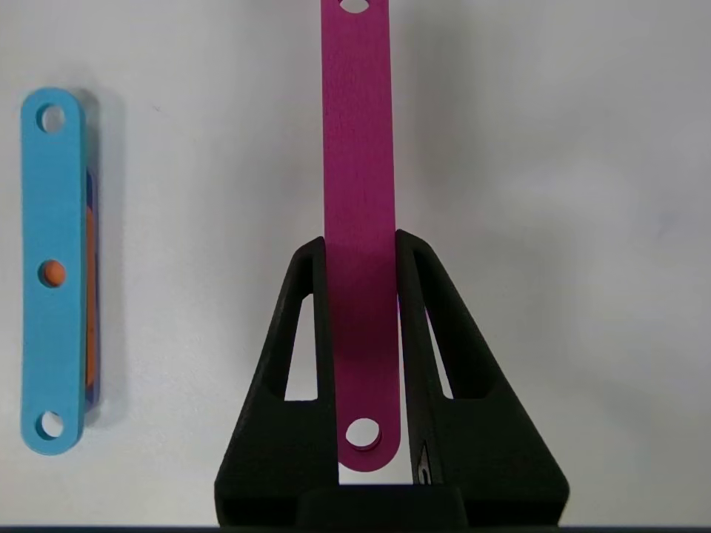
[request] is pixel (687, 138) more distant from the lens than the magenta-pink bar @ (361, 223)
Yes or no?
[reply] yes
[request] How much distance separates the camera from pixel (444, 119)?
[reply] Approximately 16.1 centimetres.
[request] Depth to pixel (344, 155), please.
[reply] The depth is 12.8 centimetres.
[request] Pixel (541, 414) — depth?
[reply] The camera is 16.4 centimetres from pixel (541, 414).
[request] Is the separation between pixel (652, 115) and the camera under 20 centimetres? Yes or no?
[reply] yes
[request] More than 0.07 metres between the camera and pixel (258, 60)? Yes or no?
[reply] yes
